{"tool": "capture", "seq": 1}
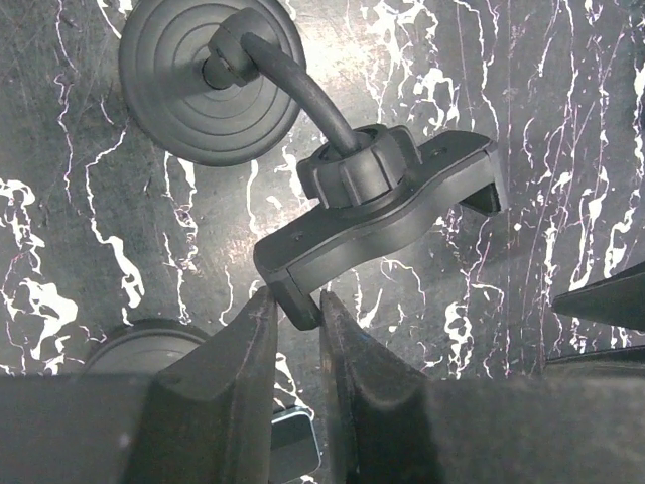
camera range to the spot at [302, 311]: 0.123 m
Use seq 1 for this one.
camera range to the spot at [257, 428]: 0.073 m
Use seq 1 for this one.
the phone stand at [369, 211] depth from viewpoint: 0.118 m
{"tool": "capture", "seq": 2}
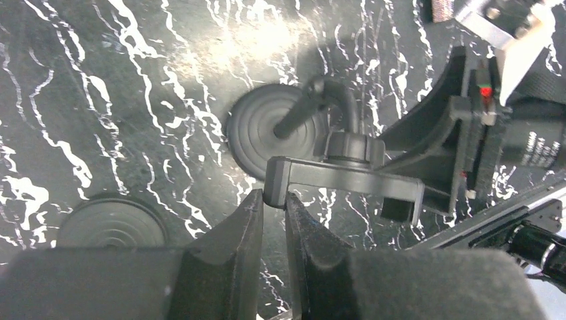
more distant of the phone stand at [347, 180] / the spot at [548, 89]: the spot at [548, 89]
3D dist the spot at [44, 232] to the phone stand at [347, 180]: 0.338 m
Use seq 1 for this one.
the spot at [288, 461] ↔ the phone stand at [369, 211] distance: 0.325 m
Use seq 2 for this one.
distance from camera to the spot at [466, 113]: 0.178 m
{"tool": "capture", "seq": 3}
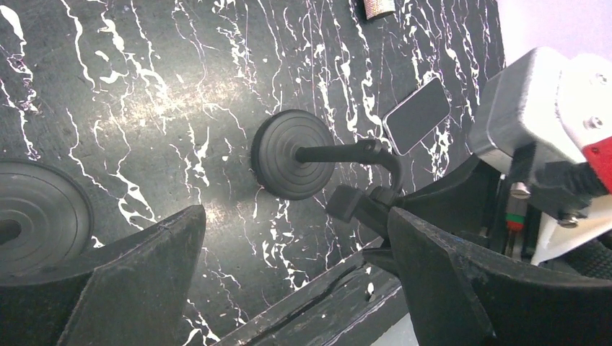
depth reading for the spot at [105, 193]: 0.296 m
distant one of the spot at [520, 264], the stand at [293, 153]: the stand at [293, 153]
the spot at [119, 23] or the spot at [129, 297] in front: the spot at [129, 297]
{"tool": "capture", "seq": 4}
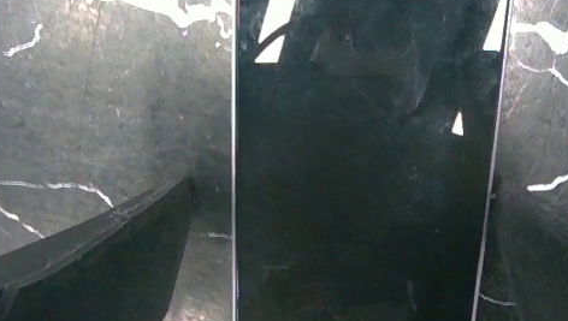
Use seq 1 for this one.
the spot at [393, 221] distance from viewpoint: 0.117 m
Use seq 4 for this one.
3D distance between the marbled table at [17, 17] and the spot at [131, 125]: 0.042 m
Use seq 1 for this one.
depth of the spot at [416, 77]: 0.311 m
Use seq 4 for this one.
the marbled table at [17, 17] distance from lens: 0.150 m
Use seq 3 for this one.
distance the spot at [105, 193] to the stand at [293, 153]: 0.204 m
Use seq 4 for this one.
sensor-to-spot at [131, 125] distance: 0.154 m
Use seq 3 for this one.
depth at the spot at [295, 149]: 0.388 m
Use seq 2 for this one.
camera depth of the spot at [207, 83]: 0.311 m
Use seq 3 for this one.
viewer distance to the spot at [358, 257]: 0.467 m
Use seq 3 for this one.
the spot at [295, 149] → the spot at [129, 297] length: 0.313 m
